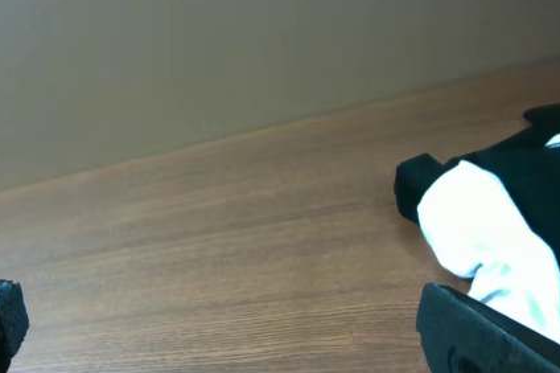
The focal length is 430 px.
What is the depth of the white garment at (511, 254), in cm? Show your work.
Physical span ≈ 5.3 cm
Edges: (471, 285), (537, 236)
Span in the image = √((537 − 471)² + (285 − 236)²) = 82 px
Distance = focal length × physical span ÷ span in the image = 430 × 5.3 ÷ 82 = 27.8 cm
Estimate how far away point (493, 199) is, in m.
0.31
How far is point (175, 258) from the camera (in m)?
0.43
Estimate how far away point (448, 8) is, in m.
0.52
